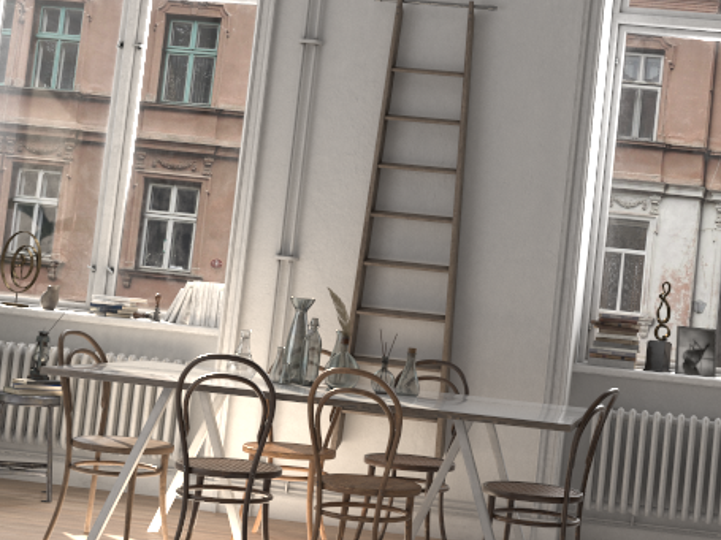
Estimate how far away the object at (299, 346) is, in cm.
639.7
